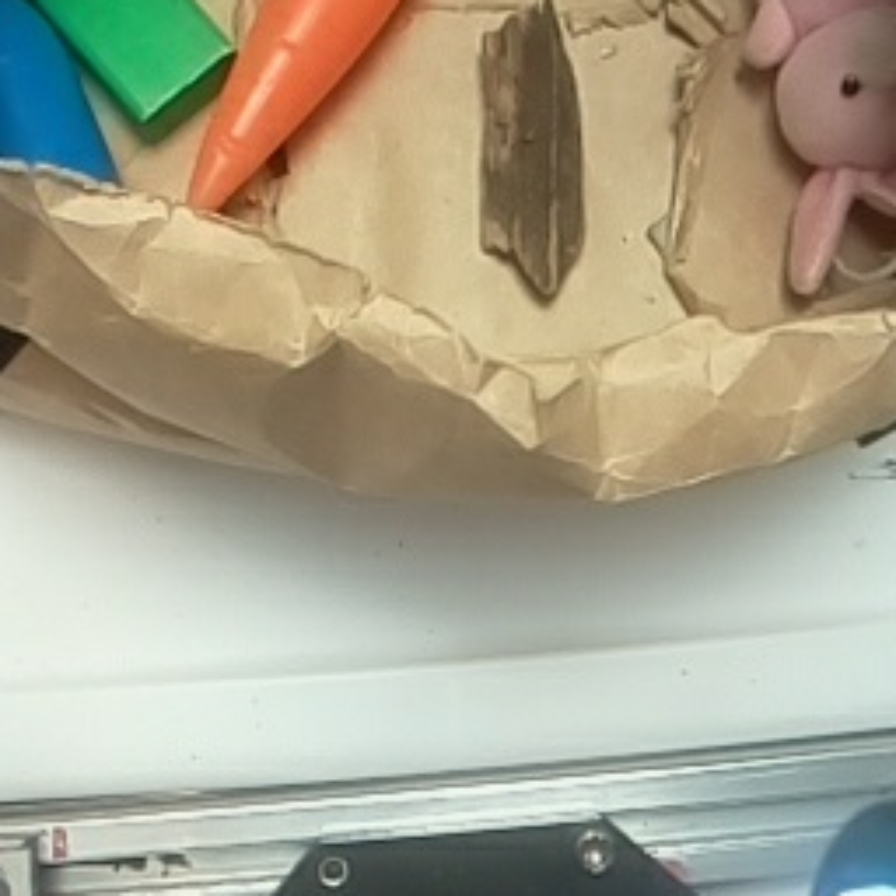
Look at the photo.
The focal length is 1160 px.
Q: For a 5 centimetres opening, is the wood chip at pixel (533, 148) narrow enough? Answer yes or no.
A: yes
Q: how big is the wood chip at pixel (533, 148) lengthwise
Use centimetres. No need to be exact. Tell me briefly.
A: 7 centimetres.
